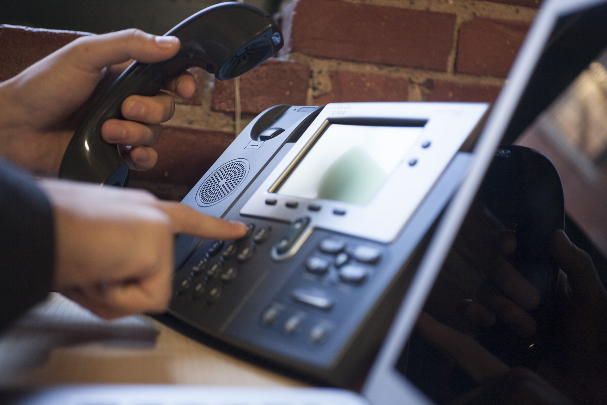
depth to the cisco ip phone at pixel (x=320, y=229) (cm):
36
